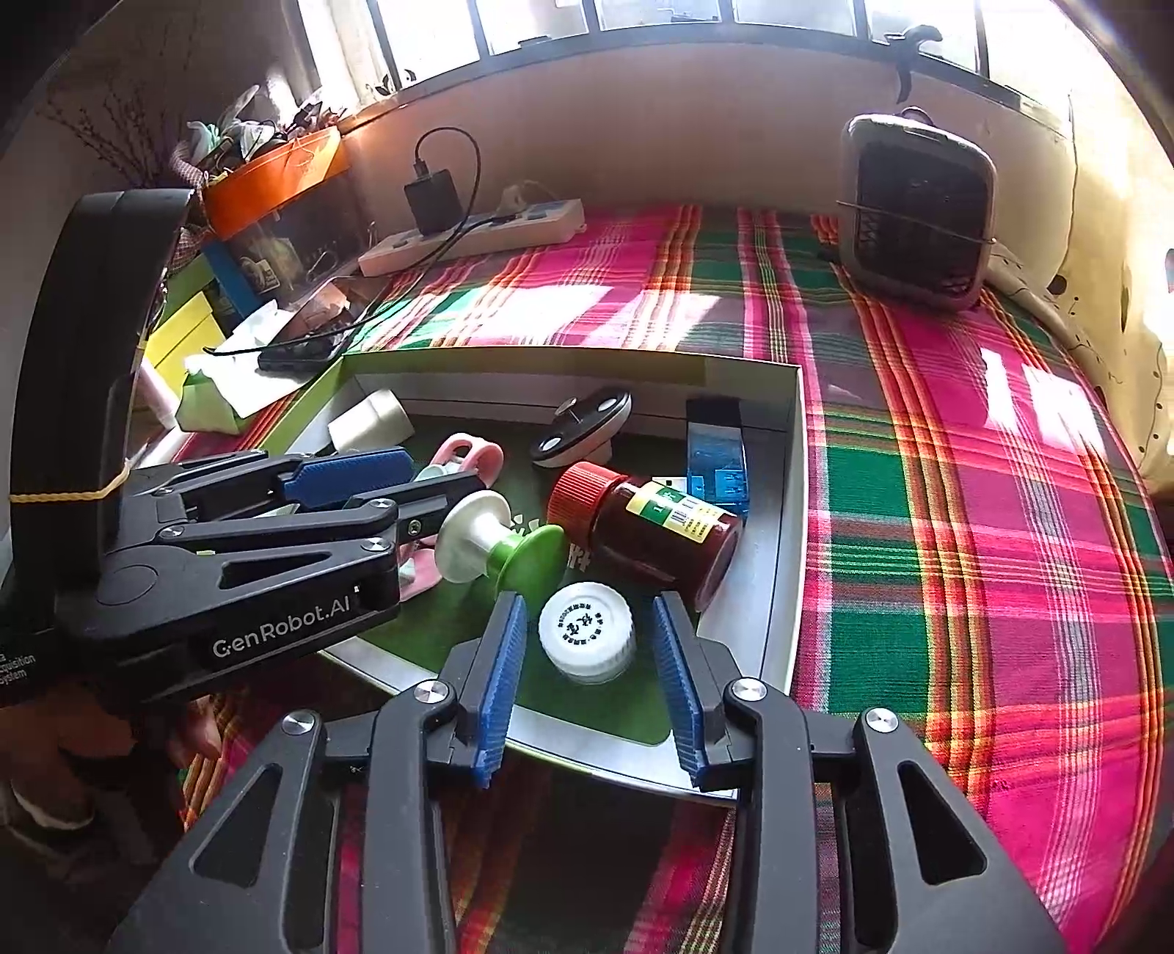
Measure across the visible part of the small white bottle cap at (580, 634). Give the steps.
True size ≈ 2.6 cm
Edges: (540, 641), (633, 625)
Size in pixels = √((633 - 540)² + (641 - 625)²) = 94 px
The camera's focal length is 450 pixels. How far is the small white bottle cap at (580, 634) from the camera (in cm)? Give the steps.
Distance from the camera = focal length · true size / size in pixels = 450 · 2.6 / 94 = 12.4 cm
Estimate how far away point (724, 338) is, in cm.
23.3
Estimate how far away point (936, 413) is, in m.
0.173
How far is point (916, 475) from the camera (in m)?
0.154
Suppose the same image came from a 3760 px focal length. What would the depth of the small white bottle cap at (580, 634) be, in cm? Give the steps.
Distance from the camera = focal length · true size / size in pixels = 3760 · 2.6 / 94 = 104.0 cm
